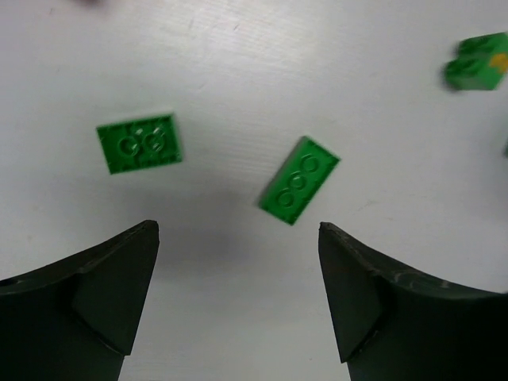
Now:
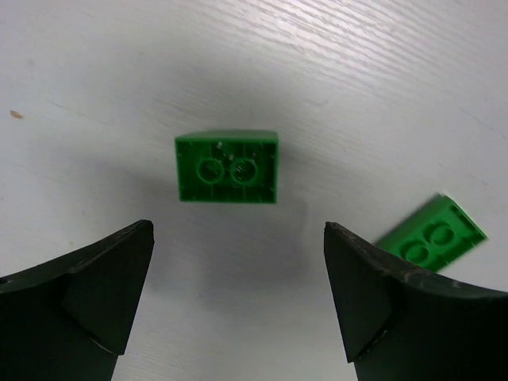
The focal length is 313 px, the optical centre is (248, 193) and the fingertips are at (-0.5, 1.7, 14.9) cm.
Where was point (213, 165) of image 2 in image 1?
[130, 142]
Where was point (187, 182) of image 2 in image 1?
[113, 158]
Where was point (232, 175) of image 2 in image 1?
[145, 147]
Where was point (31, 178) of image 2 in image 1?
out of view
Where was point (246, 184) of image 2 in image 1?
[157, 151]
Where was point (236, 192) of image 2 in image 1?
[151, 159]
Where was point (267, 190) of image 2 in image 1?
[173, 153]
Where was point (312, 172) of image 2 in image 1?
[206, 136]
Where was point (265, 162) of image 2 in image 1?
[168, 133]
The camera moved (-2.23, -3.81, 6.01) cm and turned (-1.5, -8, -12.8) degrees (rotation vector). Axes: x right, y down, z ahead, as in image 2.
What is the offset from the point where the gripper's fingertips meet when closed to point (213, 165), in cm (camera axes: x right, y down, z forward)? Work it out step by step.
Match in image 1: (130, 142)
Lens distortion: small
Without the rotation = (130, 142) rotated by (1.5, 8, 12.8) degrees = (191, 116)
Parallax in y = 116 - 165 = -49 px
Pixels from centre = 116 - 193 = -77 px
Depth = (focal length * move down - pixels from centre * move ahead) / parallax = (313 * (-3.81) - (-77) * 6.01) / (-49) = (-1192.53 - (-462.77)) / (-49) = -729.76 / (-49) = 14.9 cm
Right of the camera = (x - centre x) * depth / focal length = (213 - 248) * 14.9 / 313 = -1.7 cm
Down from the camera = (y - centre y) * depth / focal length = (165 - 193) * 14.9 / 313 = -1.3 cm
Offset = (right, down, depth) - fingertips = (-1.7, -1.3, 14.9) - (-0.5, 1.7, 14.9) = (-1.2, -3.0, 0.0) cm
Between the fingers? no
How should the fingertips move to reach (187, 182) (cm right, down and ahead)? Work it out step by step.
Match in image 1: (113, 158)
Lens distortion: small
Without the rotation = (113, 158) rotated by (1.5, 8, 12.8) degrees = (173, 128)
Parallax in y = 128 - 182 = -54 px
Pixels from centre = 128 - 193 = -65 px
Depth = (focal length * move down - pixels from centre * move ahead) / parallax = (313 * (-3.81) - (-65) * 6.01) / (-54) = (-1192.53 - (-390.65)) / (-54) = -801.88 / (-54) = 14.8 cm
Right of the camera = (x - centre x) * depth / focal length = (187 - 248) * 14.8 / 313 = -2.9 cm
Down from the camera = (y - centre y) * depth / focal length = (182 - 193) * 14.8 / 313 = -0.5 cm
Offset = (right, down, depth) - fingertips = (-2.9, -0.5, 14.8) - (-0.5, 1.7, 14.9) = (-2.4, -2.2, -0.1) cm
Between the fingers? no
